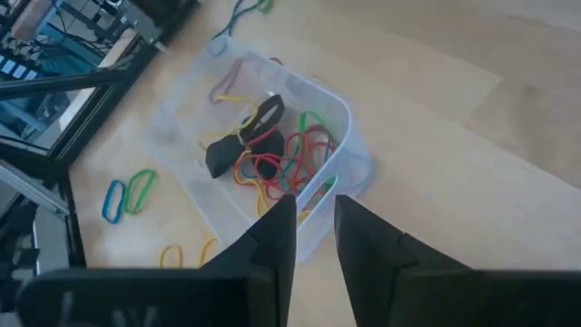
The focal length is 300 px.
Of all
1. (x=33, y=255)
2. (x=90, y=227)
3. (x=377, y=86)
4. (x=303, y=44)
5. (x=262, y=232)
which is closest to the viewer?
(x=262, y=232)

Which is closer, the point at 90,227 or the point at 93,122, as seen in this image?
the point at 90,227

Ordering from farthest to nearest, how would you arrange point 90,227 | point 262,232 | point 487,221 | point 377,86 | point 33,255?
point 33,255, point 90,227, point 377,86, point 487,221, point 262,232

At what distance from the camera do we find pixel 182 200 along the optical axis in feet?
1.144

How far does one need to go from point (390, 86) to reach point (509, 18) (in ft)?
0.322

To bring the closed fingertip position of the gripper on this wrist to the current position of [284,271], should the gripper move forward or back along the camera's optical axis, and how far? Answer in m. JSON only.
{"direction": "back", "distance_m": 0.041}

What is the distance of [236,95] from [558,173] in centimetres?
30.6

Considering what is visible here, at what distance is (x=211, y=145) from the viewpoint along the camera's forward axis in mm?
312

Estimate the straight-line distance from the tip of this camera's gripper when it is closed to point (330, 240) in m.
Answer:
0.140

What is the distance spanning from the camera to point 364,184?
0.788ft

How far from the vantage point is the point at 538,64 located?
205 millimetres

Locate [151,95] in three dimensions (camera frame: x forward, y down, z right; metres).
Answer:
(0.471, -0.107, -0.221)

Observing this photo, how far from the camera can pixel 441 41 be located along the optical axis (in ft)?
0.815

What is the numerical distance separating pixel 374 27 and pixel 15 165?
588 mm

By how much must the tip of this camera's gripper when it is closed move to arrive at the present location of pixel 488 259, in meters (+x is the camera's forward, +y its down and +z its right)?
(0.074, 0.042, 0.114)

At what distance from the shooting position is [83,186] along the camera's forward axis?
0.488 m

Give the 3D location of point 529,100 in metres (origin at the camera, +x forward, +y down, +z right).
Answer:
(0.200, -0.043, 0.165)

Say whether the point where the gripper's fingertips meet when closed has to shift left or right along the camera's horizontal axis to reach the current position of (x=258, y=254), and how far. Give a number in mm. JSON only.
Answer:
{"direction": "left", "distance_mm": 17}

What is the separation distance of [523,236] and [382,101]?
0.141 meters

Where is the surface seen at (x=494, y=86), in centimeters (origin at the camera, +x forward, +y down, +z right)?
(21.5, -5.6, 15.1)

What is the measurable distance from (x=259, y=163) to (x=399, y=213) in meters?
0.138

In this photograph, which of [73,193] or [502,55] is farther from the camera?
[73,193]

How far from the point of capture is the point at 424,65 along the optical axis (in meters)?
0.249

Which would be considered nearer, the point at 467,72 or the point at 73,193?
the point at 467,72

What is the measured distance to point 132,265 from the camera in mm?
356

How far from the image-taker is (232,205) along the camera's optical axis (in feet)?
1.002

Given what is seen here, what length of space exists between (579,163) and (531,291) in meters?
0.205
